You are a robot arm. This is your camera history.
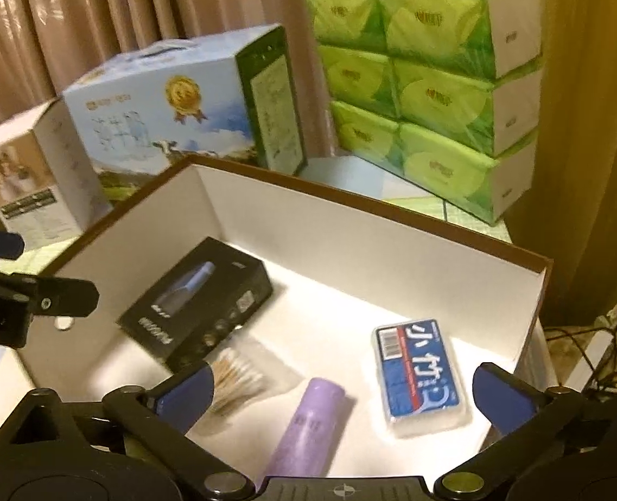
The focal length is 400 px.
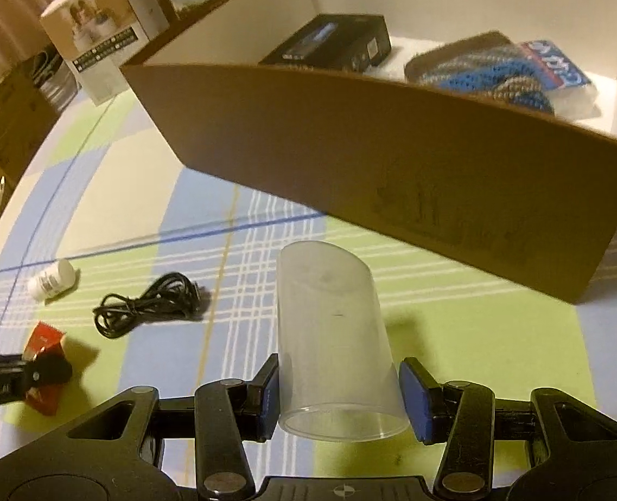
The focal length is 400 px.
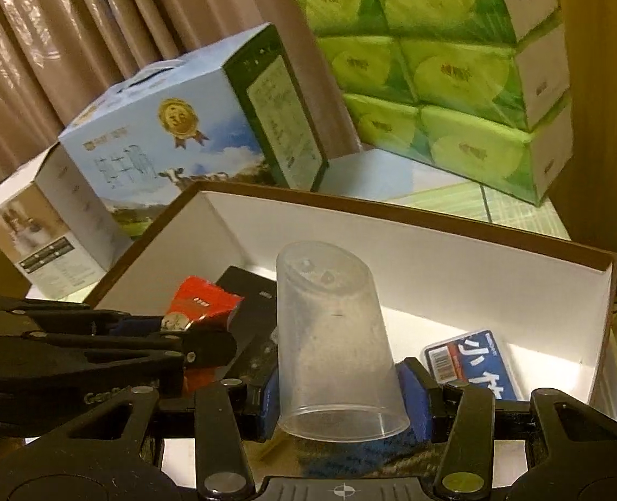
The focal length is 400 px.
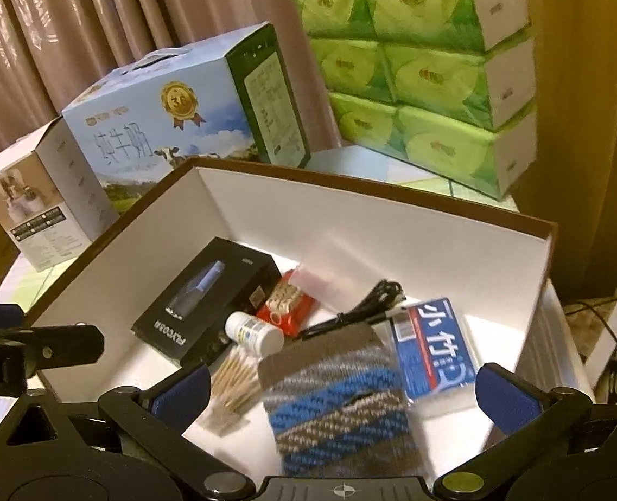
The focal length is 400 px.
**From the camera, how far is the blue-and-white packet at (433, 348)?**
About 26.5 centimetres.

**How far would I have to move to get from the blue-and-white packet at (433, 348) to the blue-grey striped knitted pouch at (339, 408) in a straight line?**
About 7.8 centimetres.

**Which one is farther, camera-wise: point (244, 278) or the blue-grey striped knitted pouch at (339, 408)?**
Point (244, 278).

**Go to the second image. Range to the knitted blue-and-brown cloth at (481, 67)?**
About 24.6 centimetres.

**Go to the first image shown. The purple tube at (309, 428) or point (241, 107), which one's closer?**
The purple tube at (309, 428).

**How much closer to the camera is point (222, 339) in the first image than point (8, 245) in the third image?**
12.3 centimetres.

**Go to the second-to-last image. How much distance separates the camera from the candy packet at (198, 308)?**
About 20.5 centimetres.

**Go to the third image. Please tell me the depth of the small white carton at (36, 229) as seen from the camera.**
About 46.0 centimetres.

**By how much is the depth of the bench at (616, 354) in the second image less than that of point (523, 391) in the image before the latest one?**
7.5 centimetres.

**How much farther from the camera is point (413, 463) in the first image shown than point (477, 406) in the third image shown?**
17.0 centimetres.

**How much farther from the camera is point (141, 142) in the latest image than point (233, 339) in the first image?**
10.9 centimetres.

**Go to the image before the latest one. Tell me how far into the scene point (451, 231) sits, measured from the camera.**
About 22.1 centimetres.

